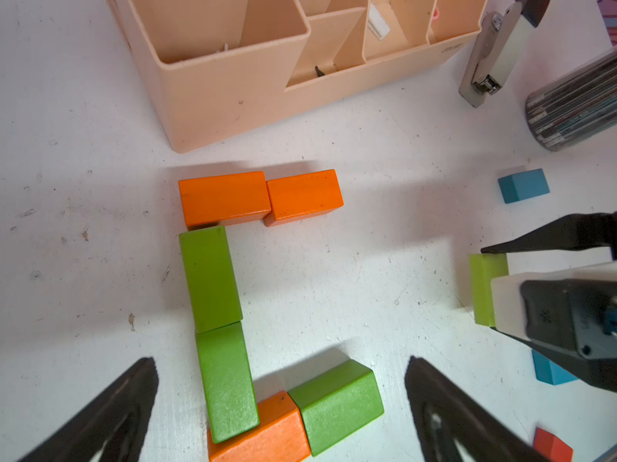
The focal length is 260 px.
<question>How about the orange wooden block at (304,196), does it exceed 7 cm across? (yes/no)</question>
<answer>No</answer>
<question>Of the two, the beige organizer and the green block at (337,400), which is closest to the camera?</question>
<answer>beige organizer</answer>
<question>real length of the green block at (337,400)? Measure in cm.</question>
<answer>5.8</answer>
